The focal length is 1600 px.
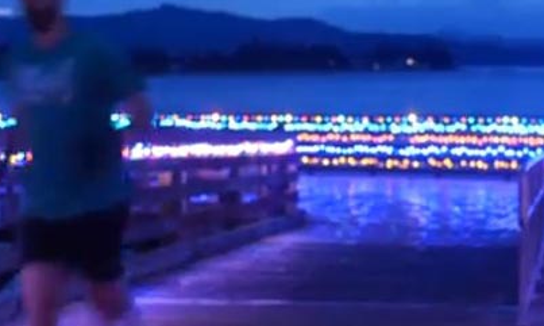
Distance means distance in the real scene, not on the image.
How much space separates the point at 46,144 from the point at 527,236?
179 inches

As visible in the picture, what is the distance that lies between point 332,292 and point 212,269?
1437 millimetres

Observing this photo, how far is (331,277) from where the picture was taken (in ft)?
37.6

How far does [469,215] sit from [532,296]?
8558mm

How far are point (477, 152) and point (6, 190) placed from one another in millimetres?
19587

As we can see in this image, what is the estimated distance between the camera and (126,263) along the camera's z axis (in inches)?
409

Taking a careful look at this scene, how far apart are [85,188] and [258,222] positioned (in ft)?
33.6

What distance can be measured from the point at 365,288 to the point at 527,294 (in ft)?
7.35

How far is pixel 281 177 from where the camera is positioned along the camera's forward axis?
54.9 feet

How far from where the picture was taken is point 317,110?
67.3 meters

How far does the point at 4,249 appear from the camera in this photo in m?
8.17

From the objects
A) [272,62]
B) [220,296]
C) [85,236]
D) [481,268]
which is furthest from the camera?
[272,62]

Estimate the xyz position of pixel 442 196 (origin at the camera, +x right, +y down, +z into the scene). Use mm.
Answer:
(2306, 459, 21786)

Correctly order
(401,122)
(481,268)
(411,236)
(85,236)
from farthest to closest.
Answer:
1. (401,122)
2. (411,236)
3. (481,268)
4. (85,236)

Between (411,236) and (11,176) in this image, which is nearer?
(11,176)

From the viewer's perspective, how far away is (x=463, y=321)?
8731 millimetres

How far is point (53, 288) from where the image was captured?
5.04 meters

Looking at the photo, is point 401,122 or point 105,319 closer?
point 105,319

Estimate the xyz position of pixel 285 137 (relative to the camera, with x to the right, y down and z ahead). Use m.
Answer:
(0.15, -0.28, 17.52)

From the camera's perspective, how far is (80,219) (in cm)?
493

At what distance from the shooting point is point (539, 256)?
10.9m

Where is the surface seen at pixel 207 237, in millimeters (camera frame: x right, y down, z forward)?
(-528, 605, 13034)

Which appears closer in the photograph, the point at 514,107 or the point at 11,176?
the point at 11,176
